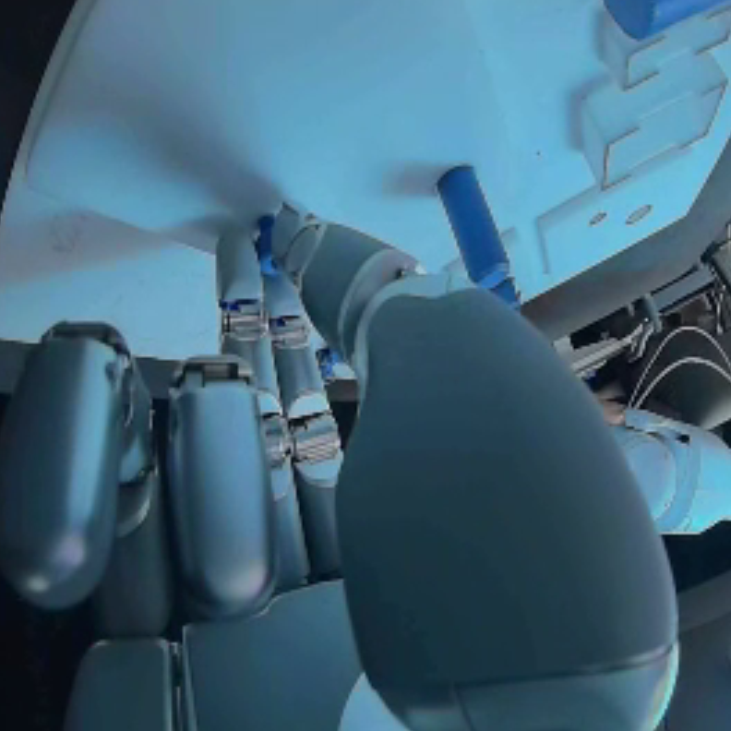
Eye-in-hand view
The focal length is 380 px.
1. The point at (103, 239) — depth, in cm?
~12.1 cm
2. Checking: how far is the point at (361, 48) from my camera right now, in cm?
~9.3 cm
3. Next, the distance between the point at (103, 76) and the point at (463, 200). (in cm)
~12.5 cm
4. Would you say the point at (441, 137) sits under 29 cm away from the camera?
yes
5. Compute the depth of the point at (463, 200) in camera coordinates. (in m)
~0.137 m
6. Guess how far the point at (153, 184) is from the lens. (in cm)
~10.8 cm
